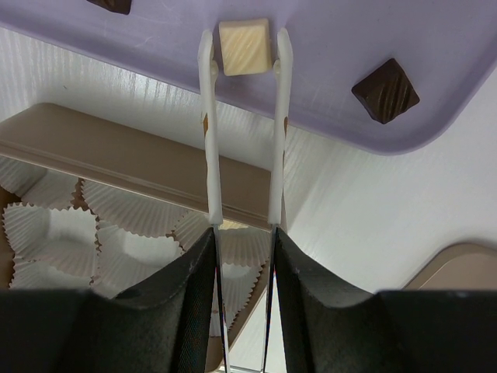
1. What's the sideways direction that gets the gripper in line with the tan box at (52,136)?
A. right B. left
B
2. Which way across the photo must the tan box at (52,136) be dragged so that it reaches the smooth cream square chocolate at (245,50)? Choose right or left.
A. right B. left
A
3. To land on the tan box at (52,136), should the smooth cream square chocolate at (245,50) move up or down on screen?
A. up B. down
B
